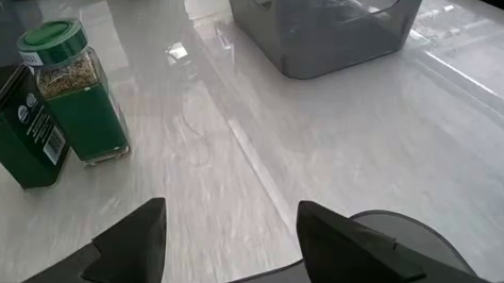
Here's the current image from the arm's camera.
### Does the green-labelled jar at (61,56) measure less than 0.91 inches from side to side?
no

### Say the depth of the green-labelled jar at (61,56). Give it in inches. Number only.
8.9

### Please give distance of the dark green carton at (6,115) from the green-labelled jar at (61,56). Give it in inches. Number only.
2.2

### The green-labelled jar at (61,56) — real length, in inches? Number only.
4.4

